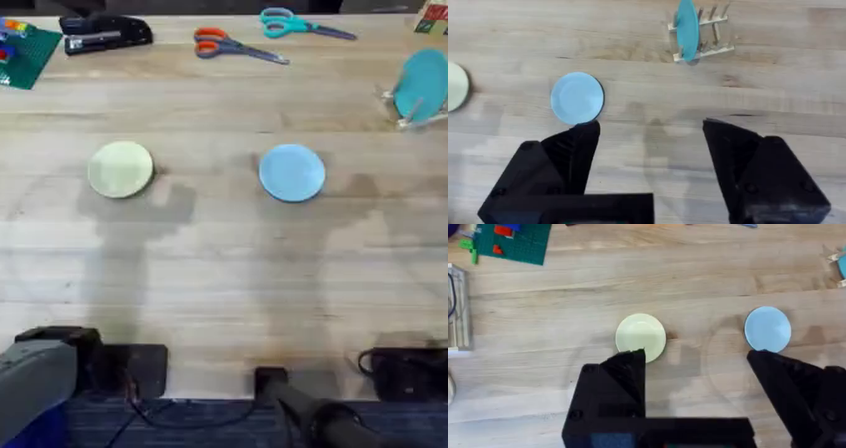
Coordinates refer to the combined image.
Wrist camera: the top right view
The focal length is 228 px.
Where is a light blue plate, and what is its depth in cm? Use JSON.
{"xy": [577, 97], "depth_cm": 49.2}
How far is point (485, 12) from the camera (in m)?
0.52
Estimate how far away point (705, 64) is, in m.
0.49
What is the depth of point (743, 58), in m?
0.48
